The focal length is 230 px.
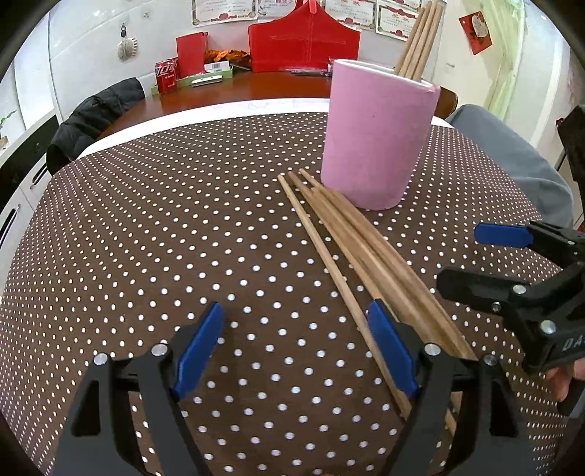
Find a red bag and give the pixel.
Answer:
(304, 40)

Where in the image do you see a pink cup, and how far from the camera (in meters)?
(377, 136), 0.128 meters

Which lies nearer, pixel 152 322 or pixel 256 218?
pixel 152 322

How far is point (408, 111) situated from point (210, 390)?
7.70 inches

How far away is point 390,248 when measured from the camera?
0.145 metres

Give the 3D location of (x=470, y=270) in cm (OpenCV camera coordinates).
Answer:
(14.4, 2.0, 14.2)

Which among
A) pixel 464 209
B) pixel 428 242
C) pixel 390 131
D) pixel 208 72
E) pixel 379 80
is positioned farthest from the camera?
pixel 208 72

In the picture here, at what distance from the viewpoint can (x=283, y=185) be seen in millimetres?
189

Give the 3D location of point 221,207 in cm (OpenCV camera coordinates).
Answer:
(-5.8, -3.1, 17.1)

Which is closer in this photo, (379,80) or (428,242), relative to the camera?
(379,80)

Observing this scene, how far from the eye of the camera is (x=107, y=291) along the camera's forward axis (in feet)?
0.387

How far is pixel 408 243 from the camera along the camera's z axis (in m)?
0.156

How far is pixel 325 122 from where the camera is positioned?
0.942ft

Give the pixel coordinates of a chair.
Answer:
(95,117)

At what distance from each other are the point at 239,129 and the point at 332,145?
0.166 metres

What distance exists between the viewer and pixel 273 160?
214mm

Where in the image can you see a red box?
(192, 55)

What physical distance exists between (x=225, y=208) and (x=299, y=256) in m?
0.072

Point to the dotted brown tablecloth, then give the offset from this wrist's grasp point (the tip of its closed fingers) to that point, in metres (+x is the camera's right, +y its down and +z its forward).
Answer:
[183,227], offset (-0.085, -0.049, 0.028)

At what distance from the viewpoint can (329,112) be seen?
0.148 metres

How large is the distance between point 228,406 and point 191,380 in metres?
0.039

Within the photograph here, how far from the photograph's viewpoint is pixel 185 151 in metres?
0.227
